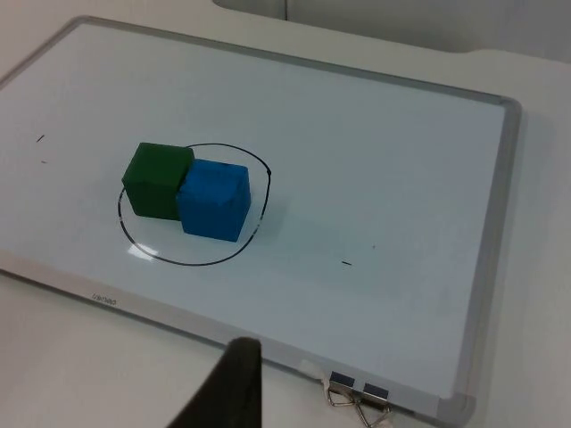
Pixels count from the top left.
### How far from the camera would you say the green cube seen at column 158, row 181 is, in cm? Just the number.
46.5

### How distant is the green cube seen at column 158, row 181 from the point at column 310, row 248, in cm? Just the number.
14.4

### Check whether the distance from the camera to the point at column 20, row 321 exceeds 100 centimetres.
nope

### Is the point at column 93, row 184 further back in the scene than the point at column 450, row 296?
yep

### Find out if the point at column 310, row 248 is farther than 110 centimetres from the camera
nope

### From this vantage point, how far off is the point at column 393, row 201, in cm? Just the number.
51.4

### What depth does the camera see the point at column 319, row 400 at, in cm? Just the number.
39.2

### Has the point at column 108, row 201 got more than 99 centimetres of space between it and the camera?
nope

